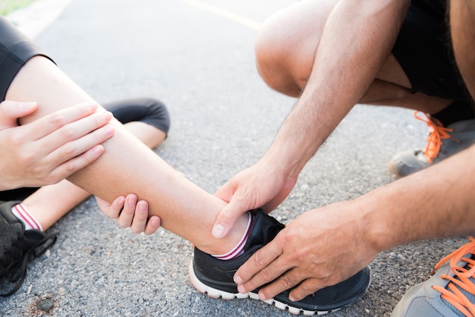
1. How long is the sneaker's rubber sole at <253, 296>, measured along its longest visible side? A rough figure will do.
Based on the photo, the length of the sneaker's rubber sole at <253, 296> is estimated at 0.25 m.
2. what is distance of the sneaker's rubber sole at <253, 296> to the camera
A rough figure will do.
Looking through the camera, the sneaker's rubber sole at <253, 296> is about 0.89 m away.
